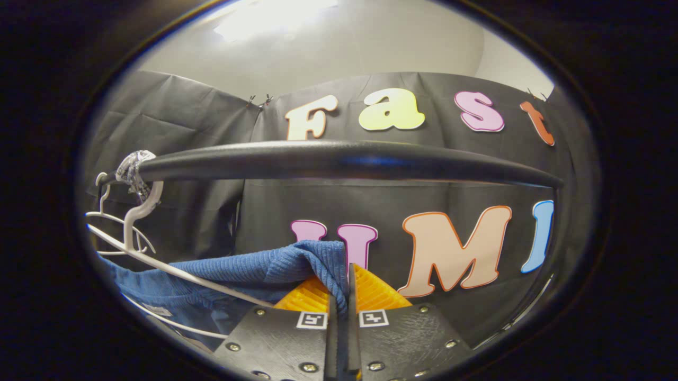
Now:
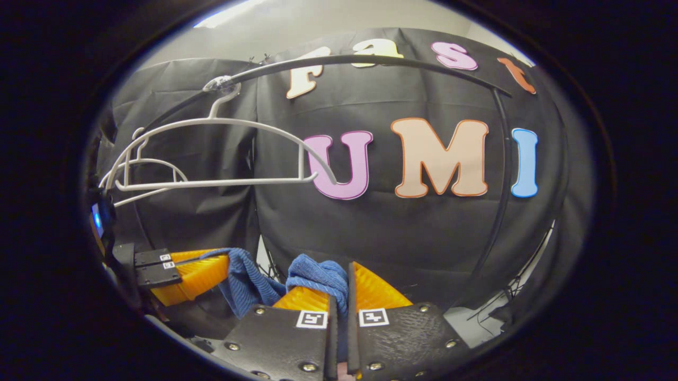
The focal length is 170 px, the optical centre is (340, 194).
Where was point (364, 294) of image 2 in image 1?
on the gripper
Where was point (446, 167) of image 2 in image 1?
[459, 265]
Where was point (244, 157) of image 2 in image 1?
[226, 222]
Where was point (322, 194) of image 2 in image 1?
hidden
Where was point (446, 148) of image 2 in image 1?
[463, 245]
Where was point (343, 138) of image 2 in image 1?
[340, 231]
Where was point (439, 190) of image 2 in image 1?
[447, 288]
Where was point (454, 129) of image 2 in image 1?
[476, 222]
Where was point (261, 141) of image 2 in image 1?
[246, 206]
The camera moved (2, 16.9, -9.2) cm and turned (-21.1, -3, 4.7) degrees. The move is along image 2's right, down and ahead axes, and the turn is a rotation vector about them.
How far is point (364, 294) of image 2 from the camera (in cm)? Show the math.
In image 1: it moves with the camera, so can't triangulate
Depth by eye ≈ 8.8 cm
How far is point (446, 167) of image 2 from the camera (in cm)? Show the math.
In image 1: (459, 265)
Lens distortion: too large to triangulate
Depth by eye ≈ 48.6 cm
